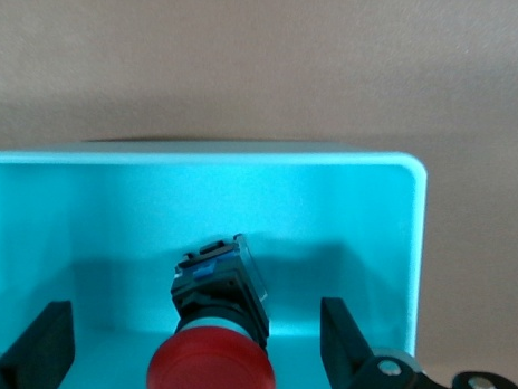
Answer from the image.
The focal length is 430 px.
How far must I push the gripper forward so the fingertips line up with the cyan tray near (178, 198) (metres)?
roughly 0.039 metres

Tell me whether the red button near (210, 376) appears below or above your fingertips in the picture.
below

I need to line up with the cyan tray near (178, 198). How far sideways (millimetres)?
12 millimetres to the left

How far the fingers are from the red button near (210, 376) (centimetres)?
roughly 4.1 centimetres

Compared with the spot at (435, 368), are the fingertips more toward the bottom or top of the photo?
top

